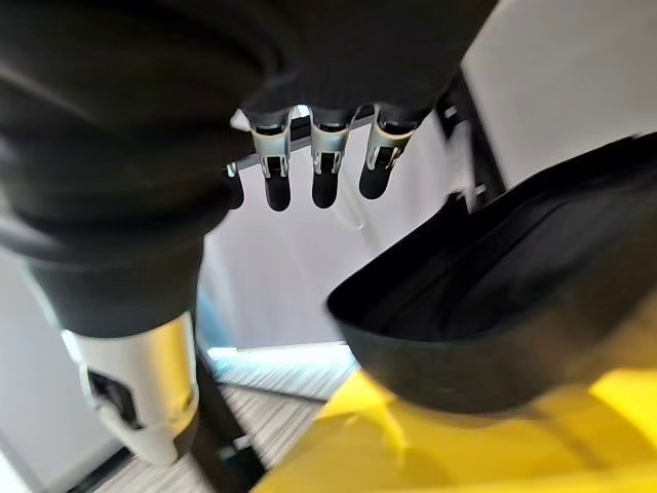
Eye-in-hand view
Operator: depth from camera for point (x=30, y=144)
Answer in a sentence.
Robot: I'd estimate 4.6 cm.
Operator: From the camera, how far is point (x=164, y=379)? Tell me briefly.
Robot: 9.5 cm, roughly.
Operator: Depth to point (x=125, y=166), please. Tell me briefly.
Robot: 5.2 cm, roughly.
Operator: Is point (x=143, y=368) nearer the camera than point (x=210, y=177) is? Reply YES or NO.
Robot: NO.
Operator: How far from the camera would you say point (x=52, y=150) is? Tell me briefly.
Robot: Roughly 4.7 cm from the viewpoint.
